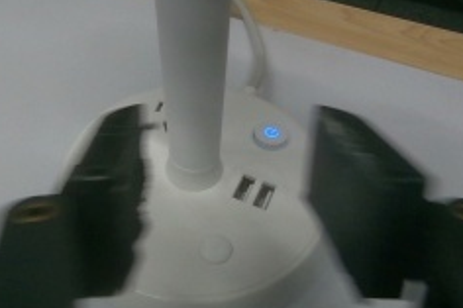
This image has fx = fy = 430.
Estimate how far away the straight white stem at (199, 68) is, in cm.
13.9
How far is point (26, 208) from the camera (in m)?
0.068
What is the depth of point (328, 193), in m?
0.090
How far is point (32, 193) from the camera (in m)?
0.209
